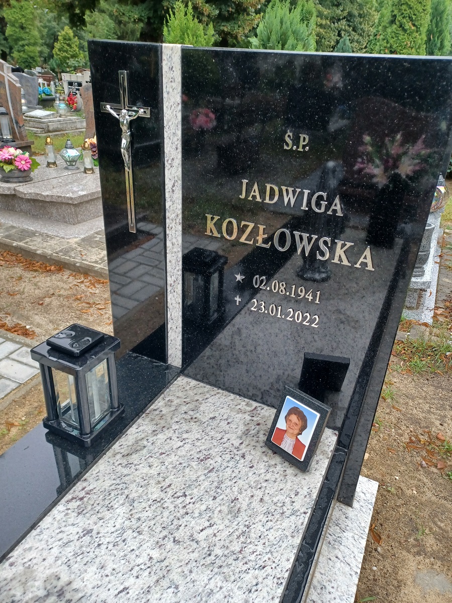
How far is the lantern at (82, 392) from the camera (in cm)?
102.6
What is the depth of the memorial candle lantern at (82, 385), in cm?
102.6
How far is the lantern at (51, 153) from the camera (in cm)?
371.5
